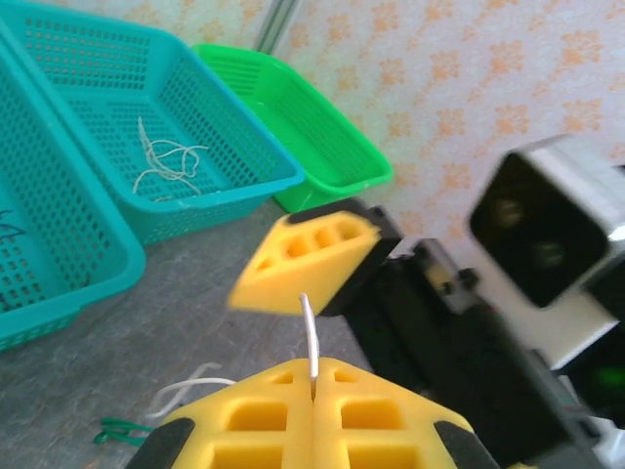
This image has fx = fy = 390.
Determine whether pixel (426, 188) or pixel (292, 199) is closer to the camera.
[a] pixel (426, 188) [b] pixel (292, 199)
Answer: b
What's the camera's distance to pixel (44, 98)?
[a] 36.7 centimeters [b] 25.1 centimeters
Answer: a
Estimate the camera's range to pixel (31, 233).
[a] 37.5 centimeters [b] 25.2 centimeters
Answer: a
Compute the depth of pixel (470, 284) in camera coordinates.
[a] 32.0 centimeters [b] 16.3 centimeters
Answer: b
What's the range from the camera to pixel (66, 160)?
[a] 15.8 centimeters [b] 7.4 centimeters [c] 33.6 centimeters
Answer: c
Between pixel (470, 284) and pixel (426, 188), what's the distance?
[a] 58.4 centimeters [b] 28.6 centimeters
Answer: a
Give me the depth of pixel (533, 94).
[a] 58.2 centimeters [b] 41.1 centimeters [c] 82.3 centimeters
Answer: a
Estimate how far pixel (44, 98) lies from pixel (31, 233) in the physical scene.
[a] 19.6 centimeters [b] 13.2 centimeters
Answer: b
